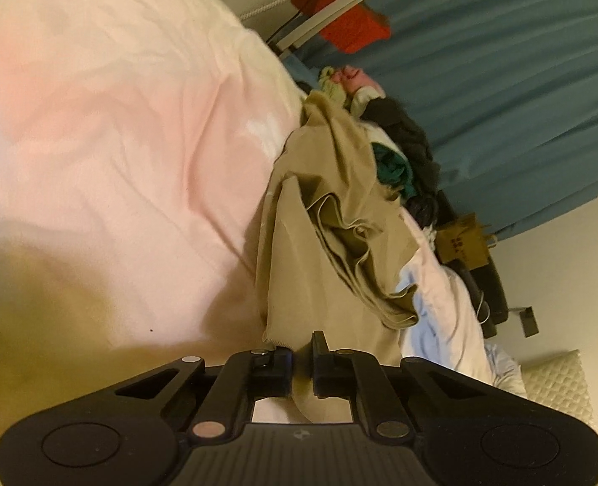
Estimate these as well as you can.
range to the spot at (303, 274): 192mm
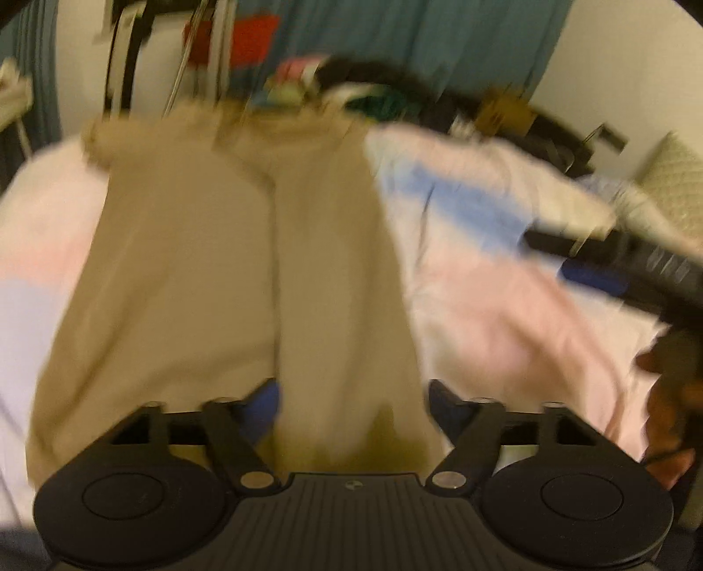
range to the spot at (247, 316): 237mm
